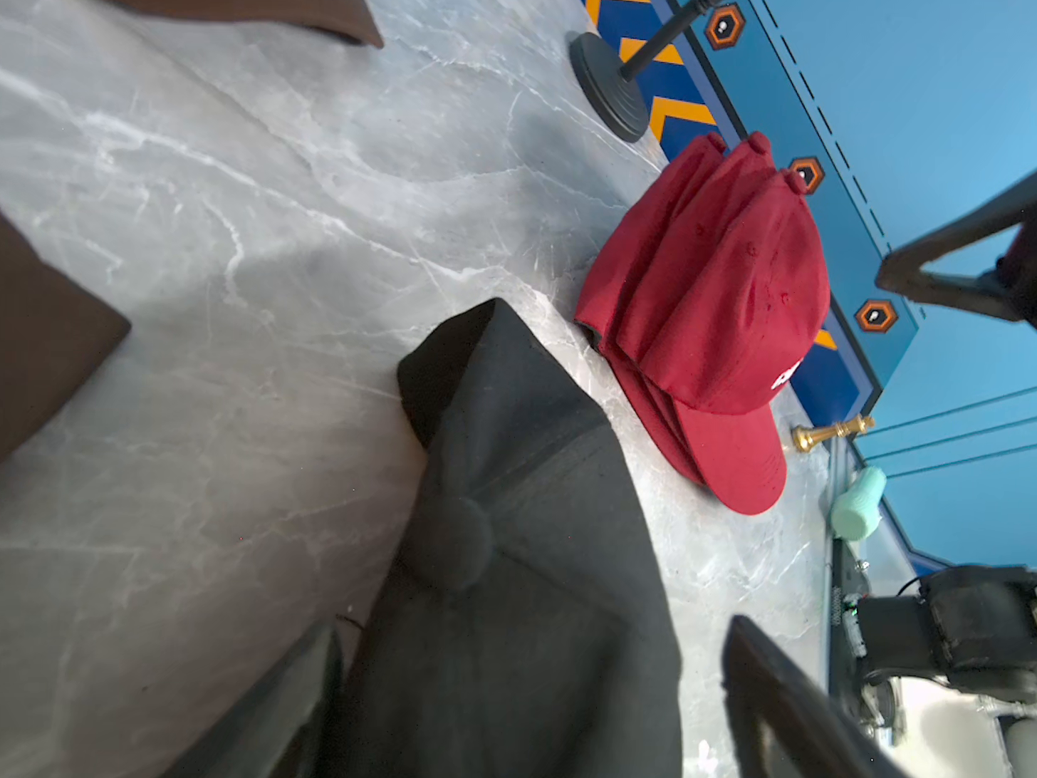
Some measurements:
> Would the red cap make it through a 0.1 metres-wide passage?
no
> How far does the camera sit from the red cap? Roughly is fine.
0.29 metres
